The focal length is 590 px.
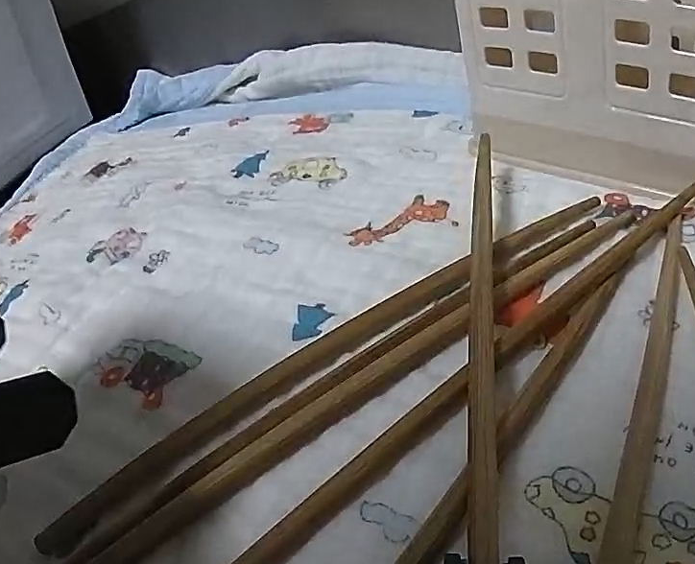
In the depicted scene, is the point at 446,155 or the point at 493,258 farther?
the point at 446,155

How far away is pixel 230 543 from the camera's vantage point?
14.4cm

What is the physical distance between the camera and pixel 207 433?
0.176 m

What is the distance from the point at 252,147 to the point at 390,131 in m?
0.087

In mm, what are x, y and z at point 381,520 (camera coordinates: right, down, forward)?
(7, 58, 137)

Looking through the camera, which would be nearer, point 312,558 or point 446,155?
point 312,558

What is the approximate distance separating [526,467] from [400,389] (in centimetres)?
4.6

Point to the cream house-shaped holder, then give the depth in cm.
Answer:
(669, 53), 19.0 cm

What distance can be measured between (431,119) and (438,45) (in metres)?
0.079

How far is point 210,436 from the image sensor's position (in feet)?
0.577

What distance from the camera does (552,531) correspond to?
0.122 m

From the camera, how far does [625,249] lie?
18.9cm

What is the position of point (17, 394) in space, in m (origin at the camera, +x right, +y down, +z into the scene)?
(-0.078, 0.020, 0.121)

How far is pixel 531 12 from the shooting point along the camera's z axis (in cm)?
22.0

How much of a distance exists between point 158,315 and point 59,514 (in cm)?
9.3

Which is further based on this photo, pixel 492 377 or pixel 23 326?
pixel 23 326

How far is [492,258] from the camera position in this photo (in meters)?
0.206

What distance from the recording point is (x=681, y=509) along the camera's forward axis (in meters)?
0.114
